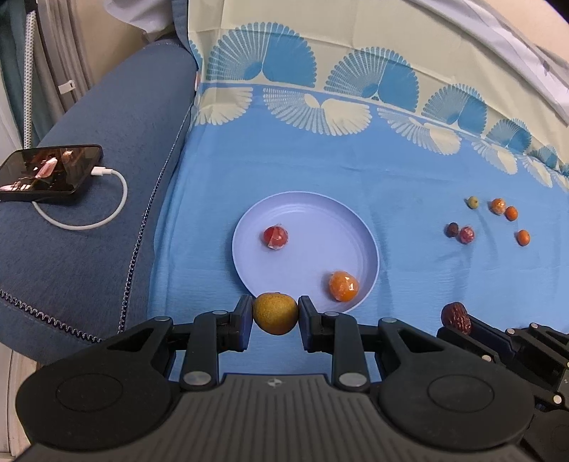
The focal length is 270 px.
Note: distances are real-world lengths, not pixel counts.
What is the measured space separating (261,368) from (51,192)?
293mm

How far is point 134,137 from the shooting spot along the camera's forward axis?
30.1 centimetres

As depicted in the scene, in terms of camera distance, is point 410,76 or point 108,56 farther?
point 108,56

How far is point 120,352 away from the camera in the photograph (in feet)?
0.21

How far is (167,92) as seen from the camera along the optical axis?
1.294 ft

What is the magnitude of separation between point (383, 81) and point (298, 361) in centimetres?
67.7

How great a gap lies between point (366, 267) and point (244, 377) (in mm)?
319

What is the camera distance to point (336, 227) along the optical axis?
39.1cm

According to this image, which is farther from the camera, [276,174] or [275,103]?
[275,103]

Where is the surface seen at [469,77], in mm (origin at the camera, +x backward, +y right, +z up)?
(-519, 570, 475)

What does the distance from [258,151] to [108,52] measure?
2.435ft

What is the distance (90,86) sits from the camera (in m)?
0.67

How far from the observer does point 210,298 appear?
12.51 inches

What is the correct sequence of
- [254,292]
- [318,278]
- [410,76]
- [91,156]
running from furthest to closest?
[410,76] > [318,278] > [254,292] > [91,156]

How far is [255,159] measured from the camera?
47.8cm

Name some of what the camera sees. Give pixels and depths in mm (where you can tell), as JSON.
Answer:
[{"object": "orange wrapped fruit", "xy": [343, 286], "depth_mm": 316}, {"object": "round yellow-brown fruit", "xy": [276, 315], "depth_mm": 133}, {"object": "red wrapped fruit", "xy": [276, 236], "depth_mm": 352}, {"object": "pale lilac plate", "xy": [320, 227], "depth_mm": 389}, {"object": "date", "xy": [456, 317], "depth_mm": 155}, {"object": "phone", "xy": [50, 174]}]

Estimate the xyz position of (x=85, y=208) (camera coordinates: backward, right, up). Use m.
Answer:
(-0.209, -0.189, 0.029)

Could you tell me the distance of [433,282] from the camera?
35.6cm
